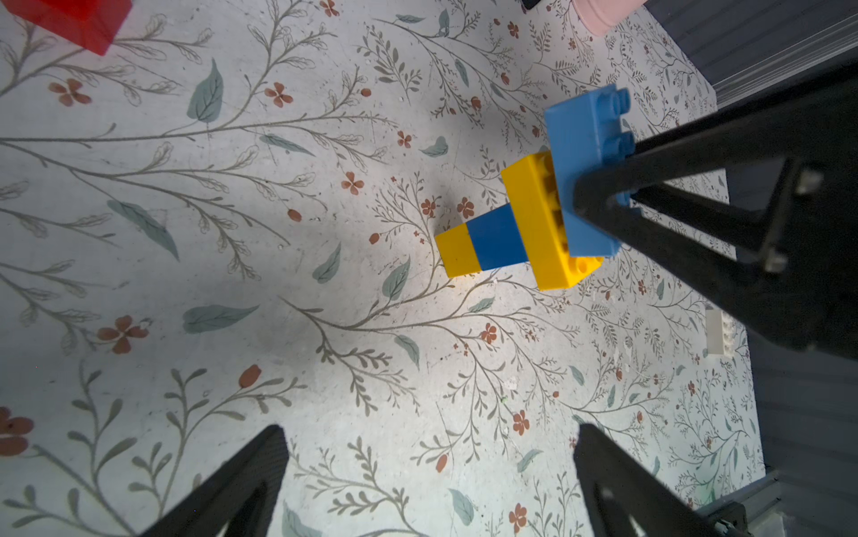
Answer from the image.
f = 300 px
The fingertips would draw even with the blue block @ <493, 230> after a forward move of 0.106 m.
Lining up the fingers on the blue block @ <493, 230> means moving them 0.039 m right and 0.027 m up.
